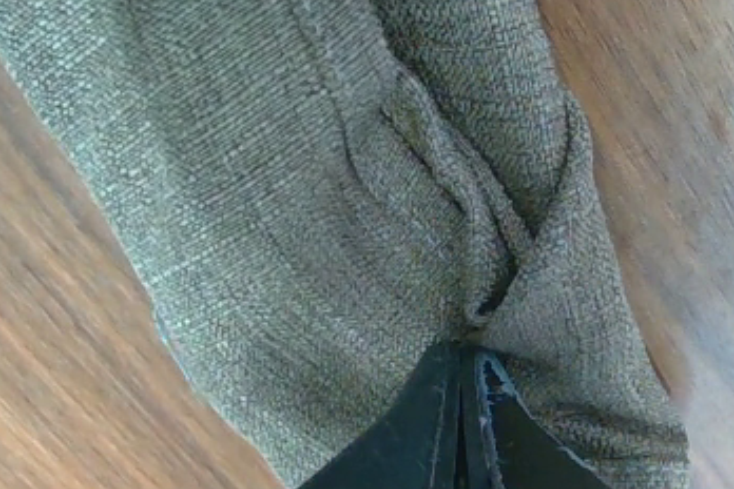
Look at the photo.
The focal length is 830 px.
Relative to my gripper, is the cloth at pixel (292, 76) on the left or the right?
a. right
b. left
b
